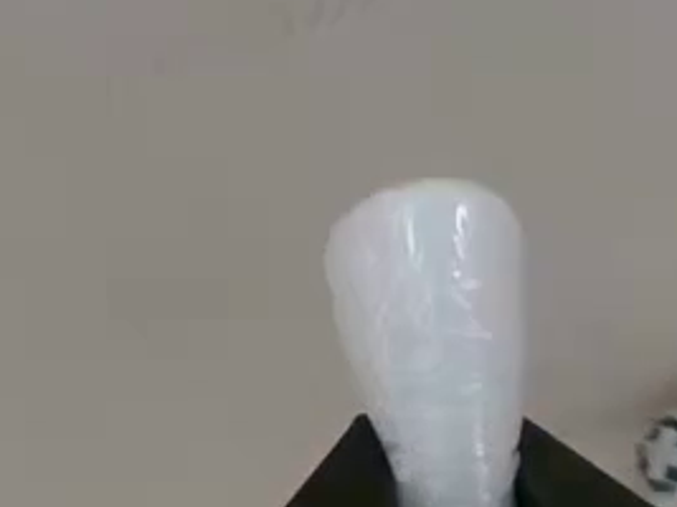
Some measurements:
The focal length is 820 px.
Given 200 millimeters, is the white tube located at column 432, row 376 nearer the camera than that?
yep
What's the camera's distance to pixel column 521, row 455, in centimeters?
8.9 centimeters
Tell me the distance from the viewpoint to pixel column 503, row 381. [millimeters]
95 millimeters
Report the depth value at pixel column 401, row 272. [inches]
3.9 inches
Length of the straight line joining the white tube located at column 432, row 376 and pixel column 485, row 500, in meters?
0.015 meters
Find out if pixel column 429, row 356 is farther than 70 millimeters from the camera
yep
